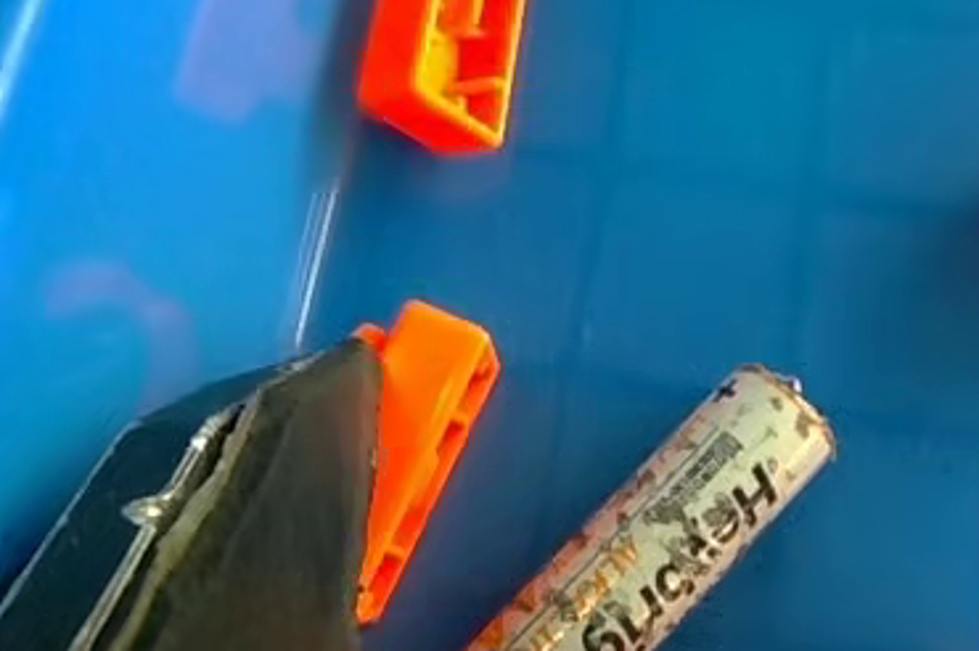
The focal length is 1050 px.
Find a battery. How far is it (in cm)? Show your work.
Location: (676, 527)
Edges: (585, 526), (681, 617)
Span in pixels = sqrt((681 - 585)^2 + (617 - 526)^2) = 132 px
Physical span: about 1.3 cm
Distance = focal length * physical span / span in pixels = 1050 * 1.3 / 132 = 10.3 cm
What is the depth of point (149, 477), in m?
0.067
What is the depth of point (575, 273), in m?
0.121
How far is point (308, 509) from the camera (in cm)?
7.6
